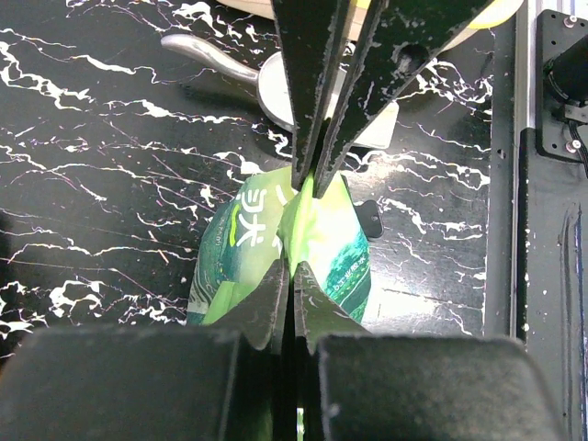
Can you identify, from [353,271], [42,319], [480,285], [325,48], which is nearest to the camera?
[325,48]

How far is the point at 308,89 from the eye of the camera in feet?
0.350

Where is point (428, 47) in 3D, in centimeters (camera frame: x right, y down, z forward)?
(3.1, -4.1, 8.2)

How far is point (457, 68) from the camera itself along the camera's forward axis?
41.5 centimetres

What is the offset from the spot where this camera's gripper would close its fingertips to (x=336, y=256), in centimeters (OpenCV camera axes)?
(2.4, -0.2, 4.4)

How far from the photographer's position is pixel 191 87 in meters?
0.362

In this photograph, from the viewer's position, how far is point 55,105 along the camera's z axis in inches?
13.31

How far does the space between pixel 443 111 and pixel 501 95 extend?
8.6 centimetres

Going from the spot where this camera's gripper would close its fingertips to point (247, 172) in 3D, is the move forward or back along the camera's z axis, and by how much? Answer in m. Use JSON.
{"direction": "forward", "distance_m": 0.200}

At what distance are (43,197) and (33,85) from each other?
113mm

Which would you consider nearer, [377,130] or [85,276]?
[85,276]

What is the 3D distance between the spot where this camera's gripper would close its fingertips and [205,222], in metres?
0.201

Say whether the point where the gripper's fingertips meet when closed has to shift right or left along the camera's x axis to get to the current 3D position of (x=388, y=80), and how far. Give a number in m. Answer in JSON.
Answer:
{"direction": "right", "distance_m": 0.027}

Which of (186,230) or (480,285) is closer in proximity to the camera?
(186,230)

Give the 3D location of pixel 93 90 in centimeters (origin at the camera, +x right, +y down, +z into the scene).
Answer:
(-19.8, -13.0, 34.7)

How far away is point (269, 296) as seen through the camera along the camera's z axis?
0.103 meters

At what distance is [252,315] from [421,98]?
382 millimetres

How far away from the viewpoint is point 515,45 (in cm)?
44.3

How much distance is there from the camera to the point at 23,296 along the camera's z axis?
29.7 centimetres

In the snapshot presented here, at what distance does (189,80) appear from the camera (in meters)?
0.363

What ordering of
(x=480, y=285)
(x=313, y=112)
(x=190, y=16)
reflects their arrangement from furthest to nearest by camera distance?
(x=190, y=16)
(x=480, y=285)
(x=313, y=112)

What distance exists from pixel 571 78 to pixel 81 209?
52.5 centimetres

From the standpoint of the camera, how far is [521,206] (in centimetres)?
38.6

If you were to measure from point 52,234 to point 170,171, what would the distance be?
0.377ft

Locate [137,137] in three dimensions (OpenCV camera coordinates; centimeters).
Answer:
(-15.2, -8.3, 34.2)

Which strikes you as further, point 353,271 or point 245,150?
point 245,150

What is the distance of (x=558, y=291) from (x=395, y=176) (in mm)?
204
